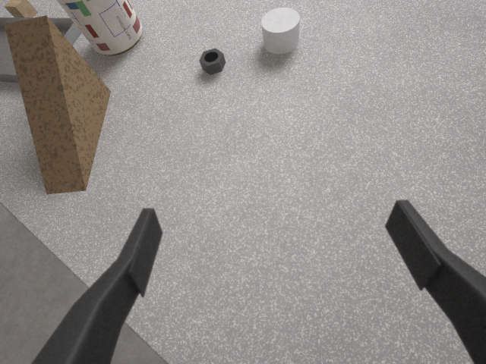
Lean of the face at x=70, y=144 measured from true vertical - 54 degrees
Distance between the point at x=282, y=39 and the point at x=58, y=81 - 235 millimetres
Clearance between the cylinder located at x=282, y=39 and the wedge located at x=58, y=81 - 199 millimetres
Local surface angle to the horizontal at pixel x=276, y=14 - 0 degrees
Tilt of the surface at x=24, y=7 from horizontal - 90 degrees
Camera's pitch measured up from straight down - 27 degrees
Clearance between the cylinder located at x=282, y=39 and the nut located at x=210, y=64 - 50 millimetres
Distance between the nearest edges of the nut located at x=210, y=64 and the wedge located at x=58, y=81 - 120 millimetres
